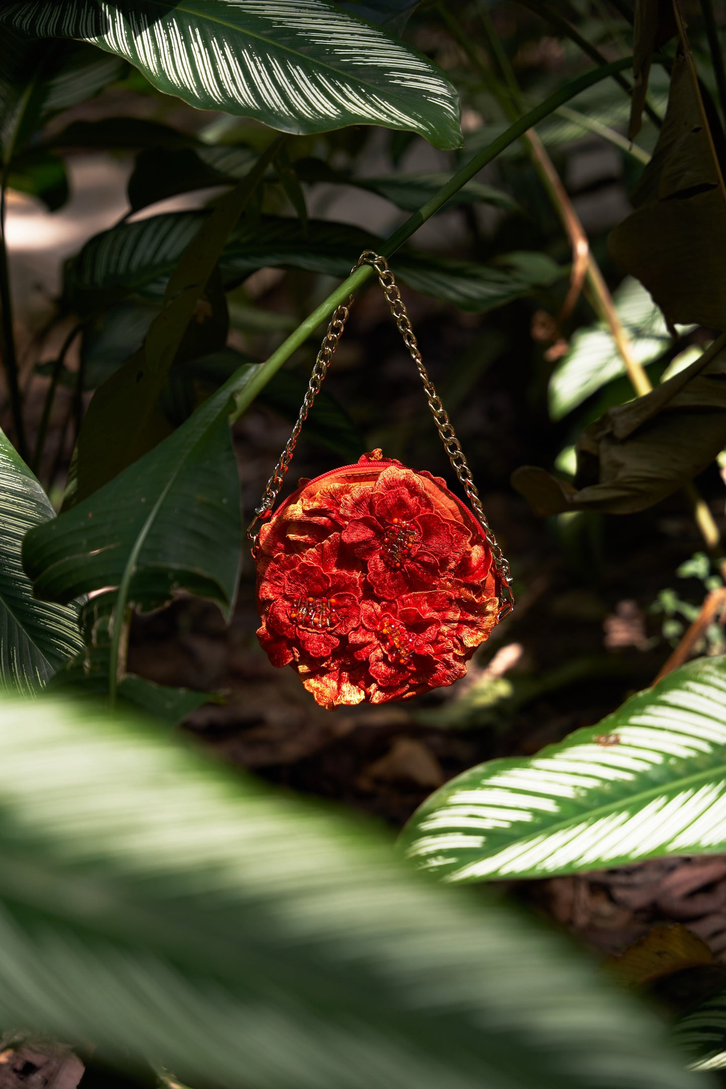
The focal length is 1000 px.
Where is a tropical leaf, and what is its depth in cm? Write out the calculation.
Position in the image: (288, 247)
Endpoints: (83, 252), (561, 274)
Size in the image = √((561 - 83)² + (274 - 252)²) = 479 px
Actual size ≈ 45.5 cm
Depth = focal length × actual size / size in the image = 1000 × 45.5 / 479 = 95.0 cm
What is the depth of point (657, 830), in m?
0.691
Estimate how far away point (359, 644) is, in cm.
68.7
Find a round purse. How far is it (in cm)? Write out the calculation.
Position in the image: (375, 561)
Endpoints: (371, 254), (378, 701)
Size in the image = √((378 - 371)² + (701 - 254)²) = 447 px
Actual size ≈ 30.7 cm
Depth = focal length × actual size / size in the image = 1000 × 30.7 / 447 = 68.7 cm
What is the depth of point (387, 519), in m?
0.679
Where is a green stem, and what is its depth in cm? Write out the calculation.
Position in the image: (414, 226)
Endpoints: (231, 416), (629, 57)
Size in the image = √((629 - 231)² + (416 - 57)²) = 536 px
Actual size ≈ 35.4 cm
Depth = focal length × actual size / size in the image = 1000 × 35.4 / 536 = 66.0 cm
